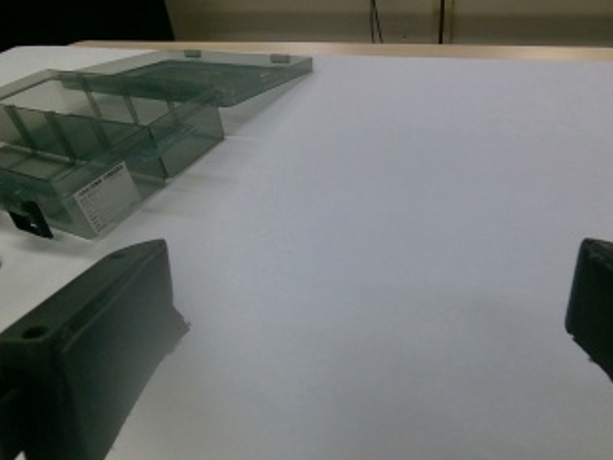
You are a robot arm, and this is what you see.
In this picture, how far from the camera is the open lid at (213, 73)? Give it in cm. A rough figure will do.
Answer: Around 43 cm.
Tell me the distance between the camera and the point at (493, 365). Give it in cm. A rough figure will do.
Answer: Around 15 cm.
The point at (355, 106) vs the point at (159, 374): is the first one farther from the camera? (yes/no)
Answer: Yes.
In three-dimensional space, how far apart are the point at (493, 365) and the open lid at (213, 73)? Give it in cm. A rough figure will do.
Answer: Around 39 cm.
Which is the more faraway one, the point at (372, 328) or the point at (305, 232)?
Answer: The point at (305, 232).
